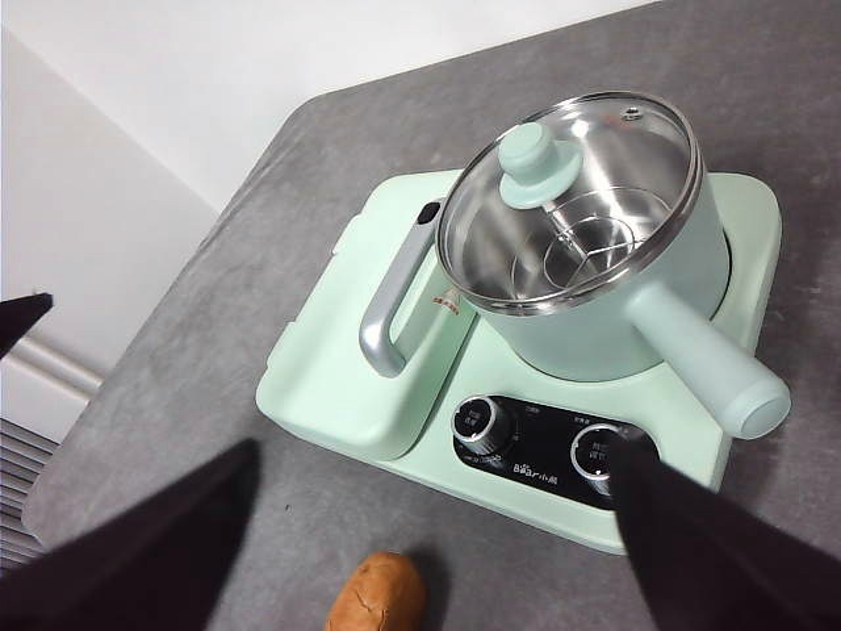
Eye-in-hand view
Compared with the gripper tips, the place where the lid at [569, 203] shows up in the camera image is higher.
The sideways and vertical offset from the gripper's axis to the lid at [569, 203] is 7.9 cm right and 0.8 cm up.
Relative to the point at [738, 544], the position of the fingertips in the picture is higher.
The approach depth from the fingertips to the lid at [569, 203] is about 23.5 cm.
